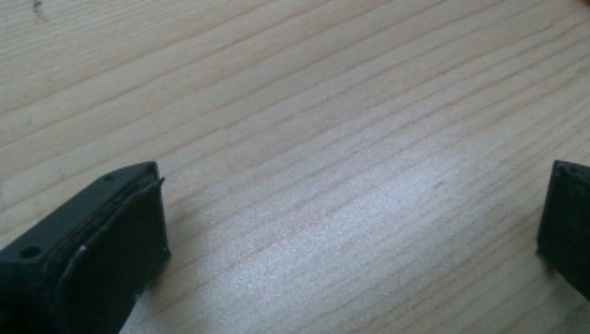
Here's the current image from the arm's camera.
1. What's the 3D distance the spot at (555, 148) to the spot at (275, 237) in cm? Digits only.
8.6
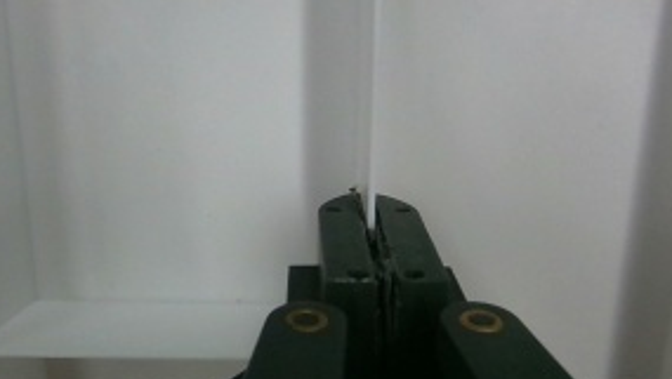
2. What's the 3D distance the spot at (618, 210) to the spot at (208, 5) in cm? Digits only.
16.1
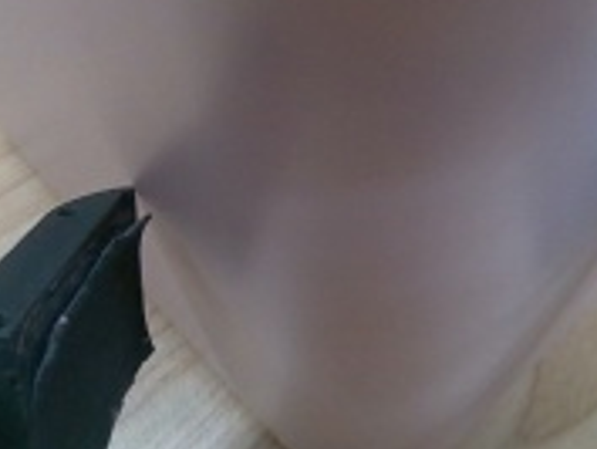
3. What's the 3D distance the spot at (345, 271) to the spot at (399, 275) in cm? Digits only.
0.5
